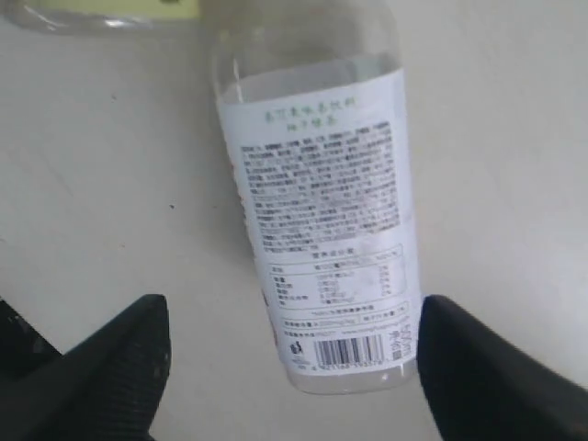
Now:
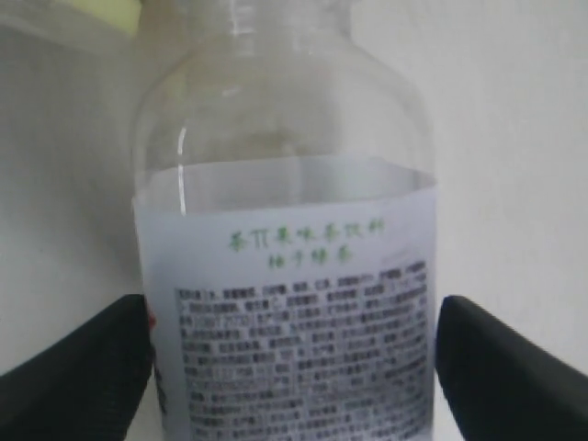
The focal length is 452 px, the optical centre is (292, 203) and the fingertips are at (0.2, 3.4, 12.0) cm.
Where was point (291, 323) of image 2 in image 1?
[304, 162]
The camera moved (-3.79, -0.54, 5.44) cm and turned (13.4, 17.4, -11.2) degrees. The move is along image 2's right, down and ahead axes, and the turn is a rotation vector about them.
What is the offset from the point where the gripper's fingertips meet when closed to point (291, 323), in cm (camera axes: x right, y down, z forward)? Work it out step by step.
Same point in image 1: (304, 162)
Lens distortion: small
Corrected for the turn = (304, 162) rotated by (-13.4, -17.4, 11.2) degrees = (161, 258)
Shift in x = 161 − 291 = -130 px
Pixels from centre = 161 − 292 = -131 px
Depth = (focal length × move right − pixels from centre × move ahead) / shift = (452 × (-3.79) − (-131) × 5.44) / (-130) = (-1713.08 − (-712.64)) / (-130) = -1000.44 / (-130) = 7.7 cm
Right of the camera = (x − centre x) × depth / focal length = (291 − 292) × 7.7 / 452 = 0.0 cm
Down from the camera = (y − centre y) × depth / focal length = (323 − 203) × 7.7 / 452 = 2.0 cm
From the fingertips = (right, down, depth) − fingertips = (0.0, 2.0, 7.7) − (0.2, 3.4, 12.0) = (-0.2, -1.4, -4.3) cm
Between the fingers? no
